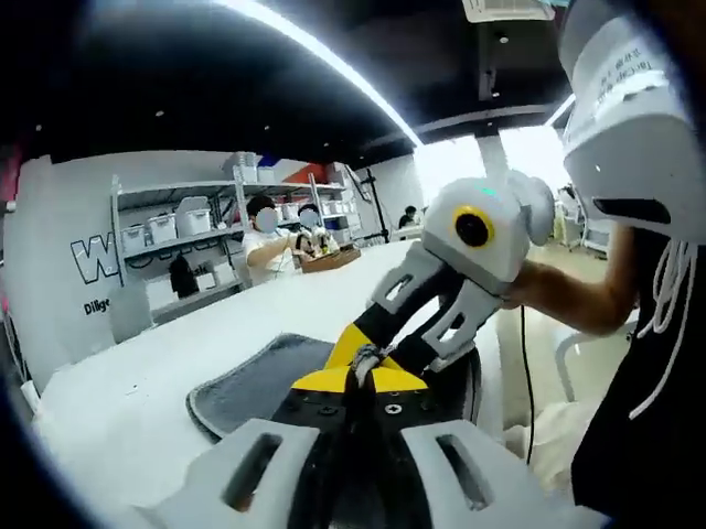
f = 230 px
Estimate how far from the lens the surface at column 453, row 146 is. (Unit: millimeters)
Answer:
About 4896 mm.
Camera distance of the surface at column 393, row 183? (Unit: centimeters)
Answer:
About 556.8 cm.
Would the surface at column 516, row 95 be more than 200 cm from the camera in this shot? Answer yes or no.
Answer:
Yes.
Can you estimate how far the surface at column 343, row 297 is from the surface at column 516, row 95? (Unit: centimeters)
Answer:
About 523.2 cm.
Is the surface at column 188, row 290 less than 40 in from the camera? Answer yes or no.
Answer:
No.
